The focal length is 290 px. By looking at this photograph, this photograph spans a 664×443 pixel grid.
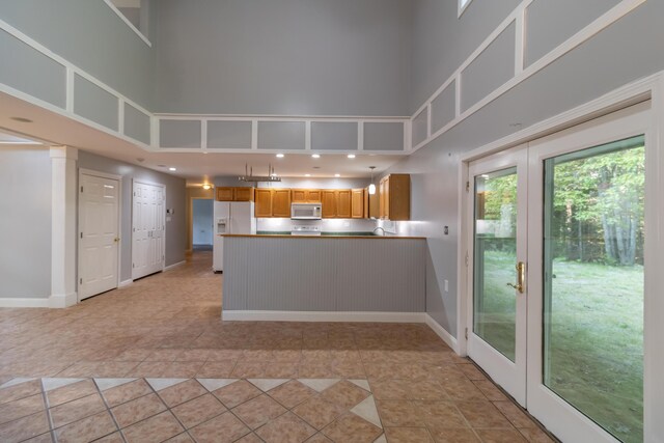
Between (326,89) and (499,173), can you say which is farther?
(326,89)

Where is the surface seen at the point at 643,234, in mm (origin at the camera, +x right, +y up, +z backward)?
(1517, -66, -1421)

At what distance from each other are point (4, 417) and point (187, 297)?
9.94 ft

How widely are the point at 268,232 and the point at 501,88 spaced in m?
6.46

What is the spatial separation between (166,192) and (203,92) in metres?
3.45

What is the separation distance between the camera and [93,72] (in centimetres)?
366

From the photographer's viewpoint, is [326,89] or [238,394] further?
[326,89]

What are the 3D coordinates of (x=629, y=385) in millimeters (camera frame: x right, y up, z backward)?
(1542, -850, -1515)

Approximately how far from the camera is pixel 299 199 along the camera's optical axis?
763 cm

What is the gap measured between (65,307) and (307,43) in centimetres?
559

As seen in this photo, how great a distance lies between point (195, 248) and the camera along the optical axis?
12078mm

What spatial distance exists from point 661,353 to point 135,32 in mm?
6440

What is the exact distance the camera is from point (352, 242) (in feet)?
13.1

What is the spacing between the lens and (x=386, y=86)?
4.84 meters

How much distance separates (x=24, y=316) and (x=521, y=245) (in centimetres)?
594

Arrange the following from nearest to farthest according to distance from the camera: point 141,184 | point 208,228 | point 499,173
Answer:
1. point 499,173
2. point 141,184
3. point 208,228

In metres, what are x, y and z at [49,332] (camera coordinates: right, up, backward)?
(-3.34, -1.31, -3.45)

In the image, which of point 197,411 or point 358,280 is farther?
point 358,280

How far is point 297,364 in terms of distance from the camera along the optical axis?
9.11 feet

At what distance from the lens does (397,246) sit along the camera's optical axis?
3975 millimetres

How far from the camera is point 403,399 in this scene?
226 centimetres

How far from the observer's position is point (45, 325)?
367 cm

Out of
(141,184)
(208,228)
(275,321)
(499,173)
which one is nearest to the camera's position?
(499,173)
